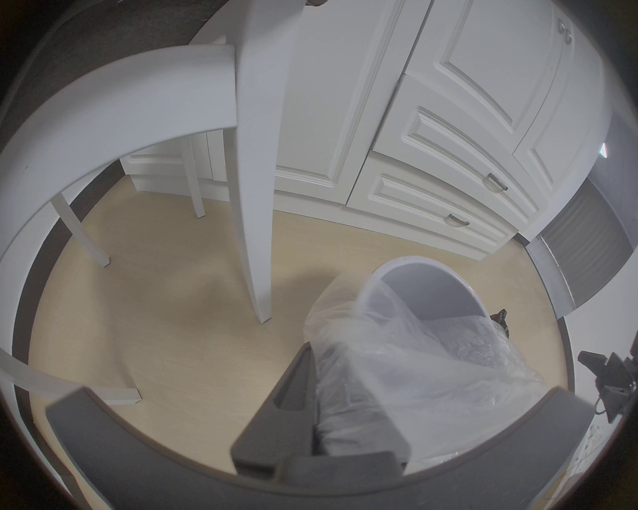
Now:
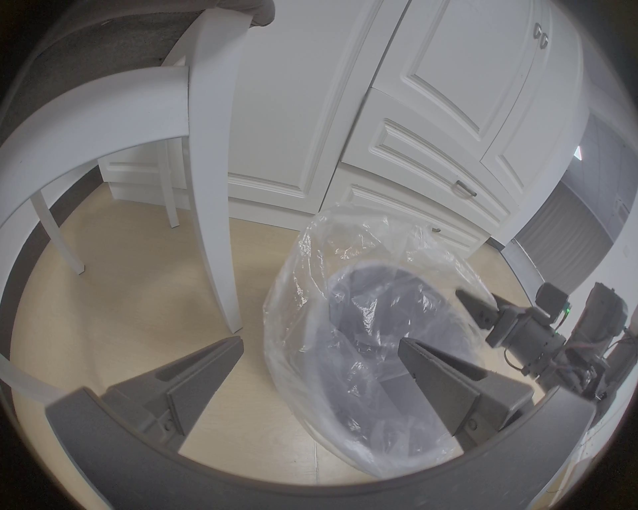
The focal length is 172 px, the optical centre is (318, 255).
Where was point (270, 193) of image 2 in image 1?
[298, 182]
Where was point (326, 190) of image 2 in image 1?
[355, 179]
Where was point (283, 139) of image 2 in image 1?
[312, 127]
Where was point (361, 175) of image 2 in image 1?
[391, 164]
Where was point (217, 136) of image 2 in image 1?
[267, 126]
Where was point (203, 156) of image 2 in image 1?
[252, 147]
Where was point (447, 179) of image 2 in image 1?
[480, 171]
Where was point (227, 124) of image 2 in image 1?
[279, 113]
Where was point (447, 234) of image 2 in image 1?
[475, 228]
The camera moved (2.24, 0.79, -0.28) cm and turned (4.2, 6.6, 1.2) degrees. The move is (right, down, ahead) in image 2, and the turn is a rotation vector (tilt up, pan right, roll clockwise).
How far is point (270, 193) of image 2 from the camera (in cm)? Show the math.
Match in image 1: (298, 182)
Lens distortion: small
Without the rotation = (298, 182) rotated by (-4.2, -6.6, -1.2) degrees = (277, 196)
Disparity in x = 277 − 270 = 7 px, too small to triangulate
Depth ≈ 44.9 cm
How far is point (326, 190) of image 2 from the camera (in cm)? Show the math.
Match in image 1: (355, 179)
Lens distortion: small
Without the rotation = (355, 179) rotated by (-4.2, -6.6, -1.2) degrees = (333, 194)
Disparity in x = 333 − 326 = 7 px, too small to triangulate
Depth ≈ 45.0 cm
